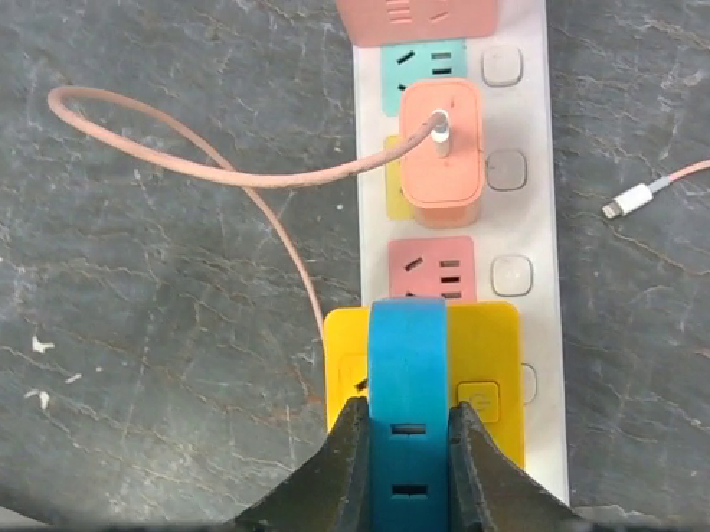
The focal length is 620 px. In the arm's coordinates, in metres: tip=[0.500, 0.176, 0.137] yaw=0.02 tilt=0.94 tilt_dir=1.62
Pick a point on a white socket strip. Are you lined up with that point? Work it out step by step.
White socket strip: pixel (494, 55)
Spot straight below the gripper: (415, 412)
Offset right in the picture ≈ 0.027 m
Offset up in the picture ≈ 0.139 m
Picture right, in the arm's axes = (cos(yaw), sin(yaw)) = (cos(0.02), sin(0.02)) = (1.000, 0.020)
Picture up, in the arm's axes = (-sin(yaw), cos(yaw)) = (-0.020, 1.000)
Move = offset right × picture right + offset up × picture up = 0.027 × (1.000, 0.020) + 0.139 × (-0.020, 1.000) = (0.024, 0.140) m
Goal = tip + move = (0.500, 0.176) + (0.024, 0.140) = (0.524, 0.316) m
Distance to move = √(0.024² + 0.140²) = 0.142 m
Lined up (within 0.02 m)? 0.142 ≥ 0.02, so no
